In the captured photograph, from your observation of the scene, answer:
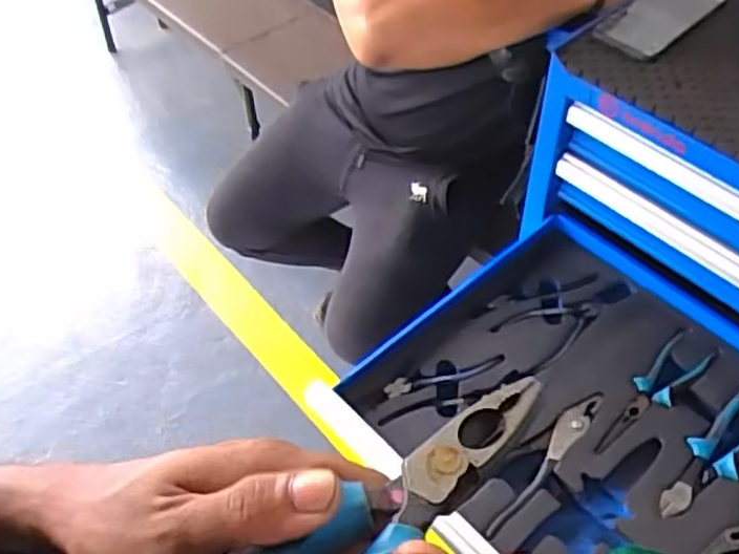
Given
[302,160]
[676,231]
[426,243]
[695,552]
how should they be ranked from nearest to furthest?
[695,552] < [676,231] < [426,243] < [302,160]

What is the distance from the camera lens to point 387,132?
1233 millimetres

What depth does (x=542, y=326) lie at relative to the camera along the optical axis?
2.823 feet

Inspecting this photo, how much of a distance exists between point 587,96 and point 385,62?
22.6 cm

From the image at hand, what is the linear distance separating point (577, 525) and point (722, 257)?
32.3 centimetres

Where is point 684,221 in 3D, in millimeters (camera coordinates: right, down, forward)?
(342, -60, 809)

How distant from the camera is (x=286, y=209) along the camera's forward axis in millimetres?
1461

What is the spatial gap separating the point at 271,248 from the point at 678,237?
88.6 centimetres

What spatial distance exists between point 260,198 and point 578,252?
71.6 cm

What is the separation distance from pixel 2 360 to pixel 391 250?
1077 mm

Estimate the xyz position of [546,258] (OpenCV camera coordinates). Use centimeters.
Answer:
(21.6, -2.3, 91.7)

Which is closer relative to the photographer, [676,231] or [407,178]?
[676,231]

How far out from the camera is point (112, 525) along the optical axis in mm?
282

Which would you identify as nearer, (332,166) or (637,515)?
(637,515)

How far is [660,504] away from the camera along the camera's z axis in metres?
0.726

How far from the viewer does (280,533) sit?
0.253 meters

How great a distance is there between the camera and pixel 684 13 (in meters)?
0.831

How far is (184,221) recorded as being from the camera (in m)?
1.946

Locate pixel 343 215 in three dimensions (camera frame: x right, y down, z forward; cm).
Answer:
(-5.5, -13.2, 161.9)

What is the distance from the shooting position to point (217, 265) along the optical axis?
1.834 metres

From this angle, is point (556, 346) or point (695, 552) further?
point (556, 346)

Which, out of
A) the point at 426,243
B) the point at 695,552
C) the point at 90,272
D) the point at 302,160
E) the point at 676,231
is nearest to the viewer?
the point at 695,552

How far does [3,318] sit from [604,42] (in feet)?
5.474
